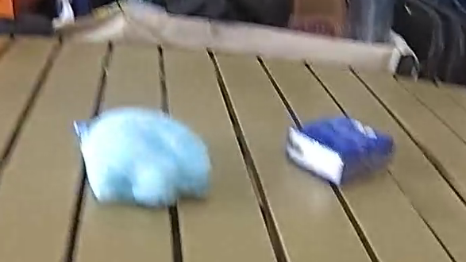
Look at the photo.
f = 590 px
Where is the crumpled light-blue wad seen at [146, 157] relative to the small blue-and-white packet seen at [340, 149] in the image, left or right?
left
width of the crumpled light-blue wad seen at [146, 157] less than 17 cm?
Yes.
